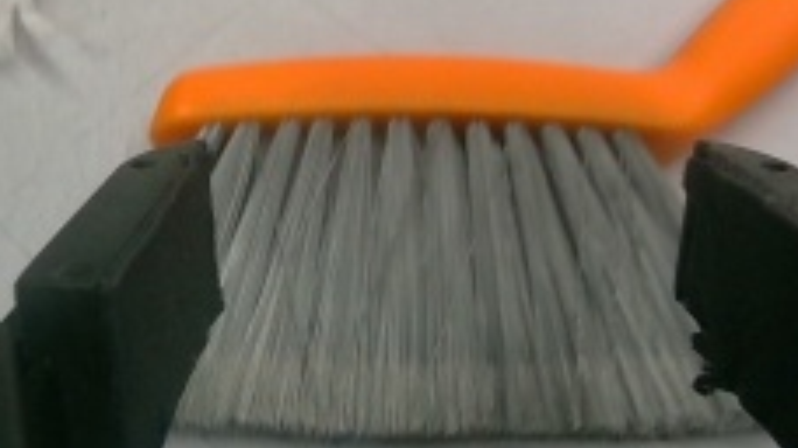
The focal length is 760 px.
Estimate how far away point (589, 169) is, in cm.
16.0
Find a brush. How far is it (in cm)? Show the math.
Location: (446, 197)
Edge pixels: (521, 59), (618, 435)
Span in pixels = sqrt((618 - 521)^2 + (435 - 59)^2) = 388 px
Real span: about 7.8 cm
Depth = focal length * real span / span in pixels = 760 * 7.8 / 388 = 15.3 cm
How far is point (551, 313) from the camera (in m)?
0.143
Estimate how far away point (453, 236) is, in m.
0.148
